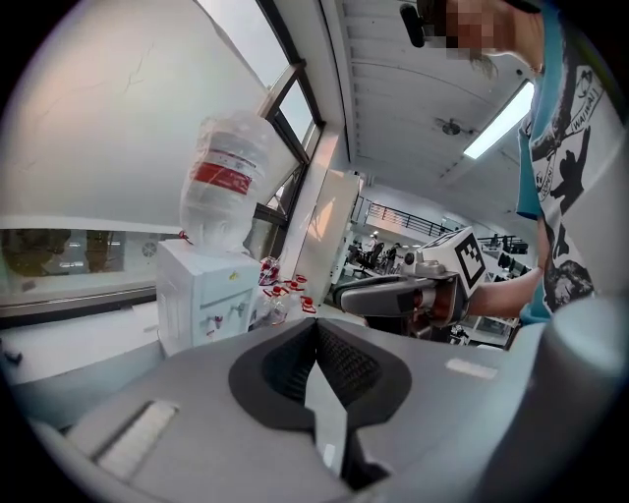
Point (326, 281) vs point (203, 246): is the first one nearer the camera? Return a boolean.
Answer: False
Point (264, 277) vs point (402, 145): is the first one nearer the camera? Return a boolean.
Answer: True
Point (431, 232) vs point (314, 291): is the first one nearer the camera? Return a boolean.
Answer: False
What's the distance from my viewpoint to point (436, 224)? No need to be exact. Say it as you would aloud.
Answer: Four hundred eighty-two centimetres
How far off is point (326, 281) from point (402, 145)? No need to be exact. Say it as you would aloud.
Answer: Two hundred forty-nine centimetres
